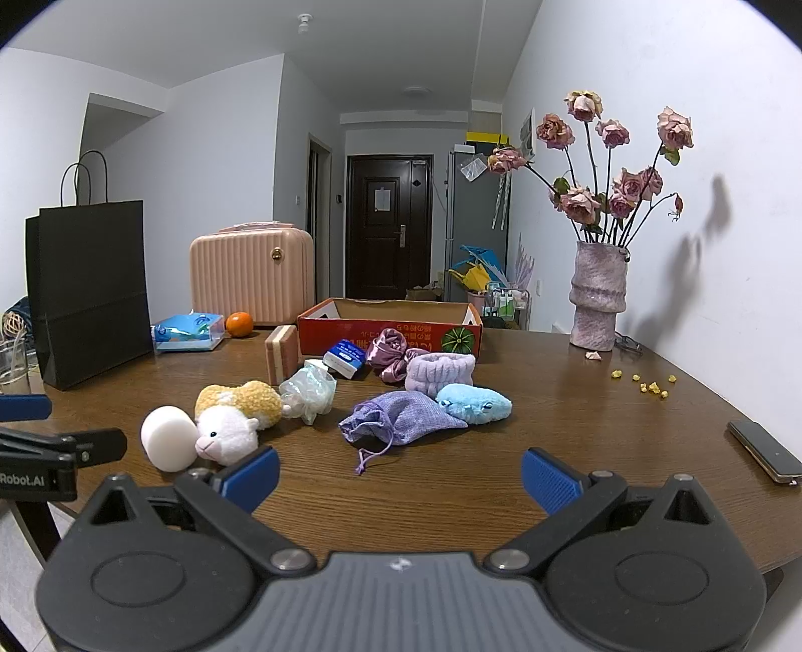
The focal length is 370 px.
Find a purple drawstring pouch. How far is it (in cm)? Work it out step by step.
Position in the image: (396, 417)
Endpoints: (387, 393), (409, 442)
Size in pixels = sqrt((409 - 387)^2 + (442 - 393)^2) = 54 px
Actual size: about 5.9 cm
Depth = focal length * actual size / size in pixels = 370 * 5.9 / 54 = 40.4 cm
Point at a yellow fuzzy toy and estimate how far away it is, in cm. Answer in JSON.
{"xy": [254, 399], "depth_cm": 38.4}
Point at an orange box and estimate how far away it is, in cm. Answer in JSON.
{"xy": [430, 324], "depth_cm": 63.2}
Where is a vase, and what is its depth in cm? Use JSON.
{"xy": [600, 277], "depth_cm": 70.2}
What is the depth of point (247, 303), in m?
0.83
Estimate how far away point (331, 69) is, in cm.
278.4
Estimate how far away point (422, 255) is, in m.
4.97
